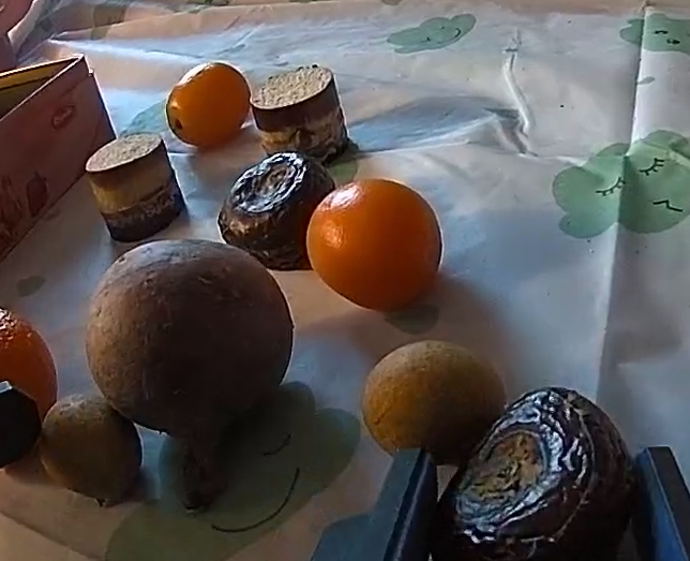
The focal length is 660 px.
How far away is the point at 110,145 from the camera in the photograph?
9.67 inches

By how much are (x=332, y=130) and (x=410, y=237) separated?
0.313 ft

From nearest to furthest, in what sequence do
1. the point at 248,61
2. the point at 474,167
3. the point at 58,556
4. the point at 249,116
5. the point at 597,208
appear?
1. the point at 58,556
2. the point at 597,208
3. the point at 474,167
4. the point at 249,116
5. the point at 248,61

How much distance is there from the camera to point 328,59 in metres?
0.34

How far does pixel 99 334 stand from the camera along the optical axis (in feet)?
0.47

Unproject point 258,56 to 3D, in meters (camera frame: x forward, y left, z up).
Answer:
(0.366, 0.055, 0.127)

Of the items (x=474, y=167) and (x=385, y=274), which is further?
(x=474, y=167)

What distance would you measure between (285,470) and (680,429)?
0.288 feet

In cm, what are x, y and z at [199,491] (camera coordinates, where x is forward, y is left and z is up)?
(14.2, 3.5, -4.6)

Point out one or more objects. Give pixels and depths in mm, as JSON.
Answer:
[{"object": "dark wrinkled fruit", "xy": [533, 511], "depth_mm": 93}]

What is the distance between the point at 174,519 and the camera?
0.14 meters

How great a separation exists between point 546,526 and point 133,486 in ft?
0.34

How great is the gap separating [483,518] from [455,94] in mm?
207

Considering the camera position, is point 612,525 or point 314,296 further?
point 314,296

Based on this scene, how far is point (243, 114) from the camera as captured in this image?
11.17 inches

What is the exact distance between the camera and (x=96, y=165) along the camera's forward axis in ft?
0.77

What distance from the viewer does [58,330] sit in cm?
20.6

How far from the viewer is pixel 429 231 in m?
0.17
